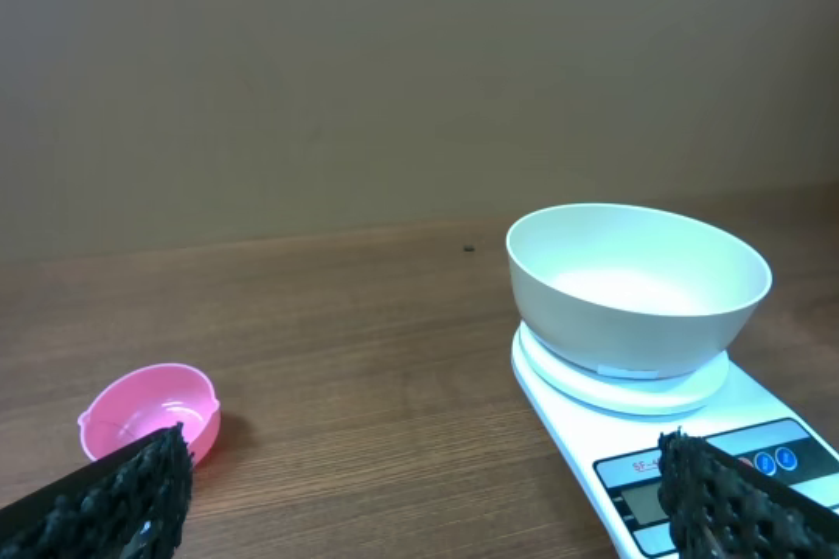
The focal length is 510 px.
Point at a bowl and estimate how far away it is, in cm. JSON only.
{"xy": [640, 286], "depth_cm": 40.7}
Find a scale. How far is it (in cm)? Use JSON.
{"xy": [606, 413], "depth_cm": 31.2}
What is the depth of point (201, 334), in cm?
43.1
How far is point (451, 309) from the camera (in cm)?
46.6
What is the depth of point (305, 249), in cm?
57.5
